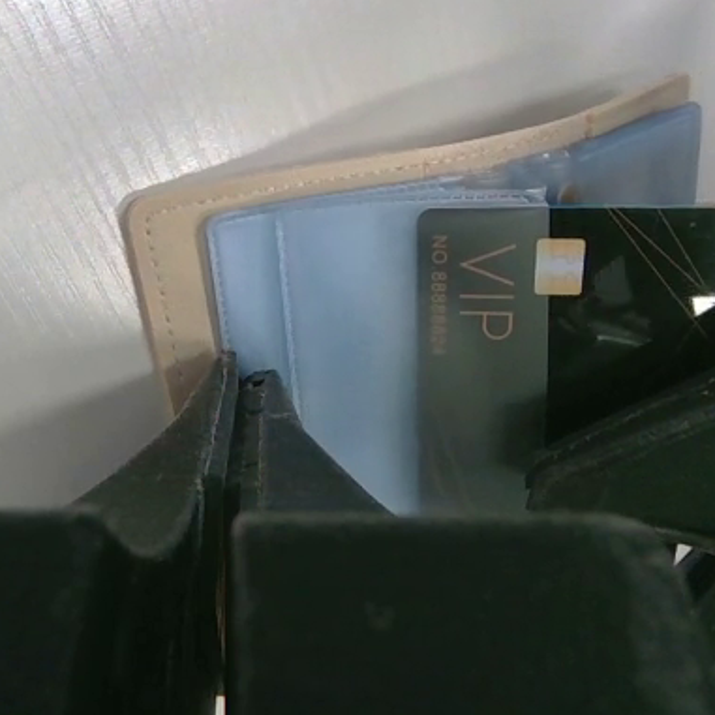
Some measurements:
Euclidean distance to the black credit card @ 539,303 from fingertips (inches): 2.3
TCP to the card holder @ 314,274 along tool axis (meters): 0.016
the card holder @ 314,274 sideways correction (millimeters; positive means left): -12
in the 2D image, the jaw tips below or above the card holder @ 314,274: below
